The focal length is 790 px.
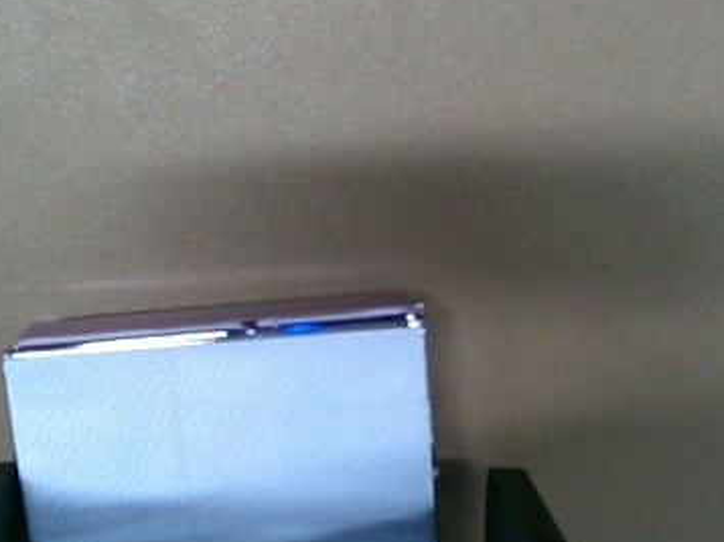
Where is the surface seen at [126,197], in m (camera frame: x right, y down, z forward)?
(-0.044, -0.014, 0.143)

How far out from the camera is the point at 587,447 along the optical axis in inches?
6.08

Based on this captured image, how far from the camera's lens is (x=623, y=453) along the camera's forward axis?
0.155m

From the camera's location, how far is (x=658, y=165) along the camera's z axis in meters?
0.144

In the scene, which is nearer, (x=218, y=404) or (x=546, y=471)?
(x=218, y=404)

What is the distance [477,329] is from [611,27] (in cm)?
6.0

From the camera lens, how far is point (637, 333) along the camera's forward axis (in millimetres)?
150

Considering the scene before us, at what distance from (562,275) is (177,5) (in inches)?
3.39

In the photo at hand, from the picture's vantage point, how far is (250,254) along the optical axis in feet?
0.478

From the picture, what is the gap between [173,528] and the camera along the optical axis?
0.137 metres

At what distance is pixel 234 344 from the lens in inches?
5.19

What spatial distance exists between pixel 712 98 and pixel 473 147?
0.044 metres

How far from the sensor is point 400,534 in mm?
139

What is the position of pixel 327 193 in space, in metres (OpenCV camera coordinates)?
(-0.006, -0.014, 0.144)

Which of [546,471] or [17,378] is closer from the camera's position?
[17,378]

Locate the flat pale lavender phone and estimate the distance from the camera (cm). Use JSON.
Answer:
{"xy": [224, 492], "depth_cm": 13.6}

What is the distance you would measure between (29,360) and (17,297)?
1.9 cm

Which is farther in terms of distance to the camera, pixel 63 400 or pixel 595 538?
pixel 595 538
